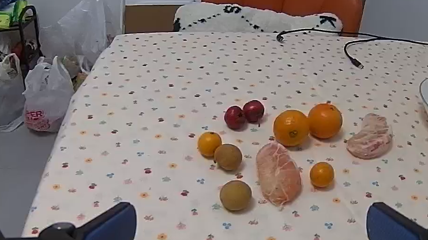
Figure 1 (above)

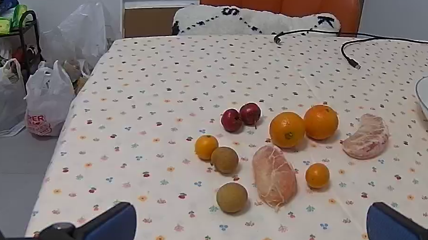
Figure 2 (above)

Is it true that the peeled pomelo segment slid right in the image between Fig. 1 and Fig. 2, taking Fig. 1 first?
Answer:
Yes
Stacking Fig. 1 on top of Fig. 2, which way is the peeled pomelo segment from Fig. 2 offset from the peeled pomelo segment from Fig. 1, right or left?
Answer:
Right
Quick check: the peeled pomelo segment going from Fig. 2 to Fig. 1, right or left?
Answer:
Left
